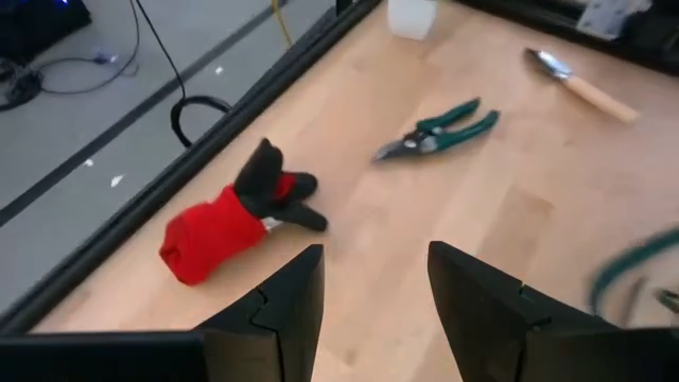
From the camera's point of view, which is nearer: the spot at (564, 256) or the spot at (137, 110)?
Should be the spot at (564, 256).
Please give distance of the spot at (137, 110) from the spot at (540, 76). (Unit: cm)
About 187.6 cm apart.
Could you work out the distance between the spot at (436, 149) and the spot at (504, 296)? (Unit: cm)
Looks like 33.9 cm.
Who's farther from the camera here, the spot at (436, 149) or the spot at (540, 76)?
The spot at (540, 76) is more distant.
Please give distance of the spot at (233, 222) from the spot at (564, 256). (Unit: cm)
It's about 32.1 cm.
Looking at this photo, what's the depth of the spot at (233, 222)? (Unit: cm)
I'd say 30.7 cm.
